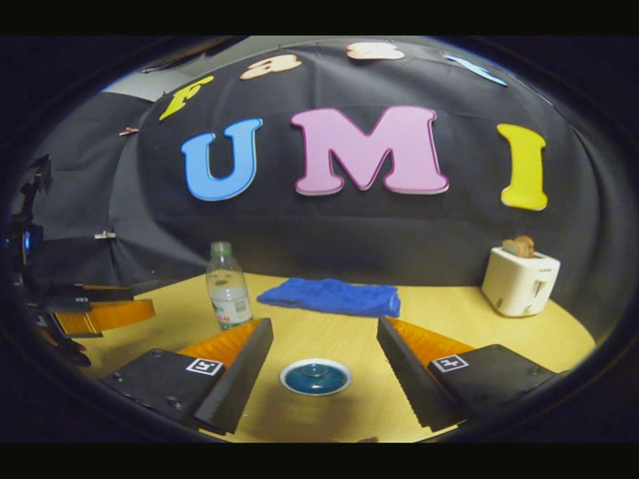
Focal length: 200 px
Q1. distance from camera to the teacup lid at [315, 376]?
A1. 0.199 metres.

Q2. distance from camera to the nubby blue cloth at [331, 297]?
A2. 0.482 metres.

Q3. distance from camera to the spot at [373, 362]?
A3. 0.243 metres.

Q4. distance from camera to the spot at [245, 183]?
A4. 0.572 metres.

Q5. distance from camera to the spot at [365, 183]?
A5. 0.473 metres.

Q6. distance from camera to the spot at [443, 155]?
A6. 0.388 metres.

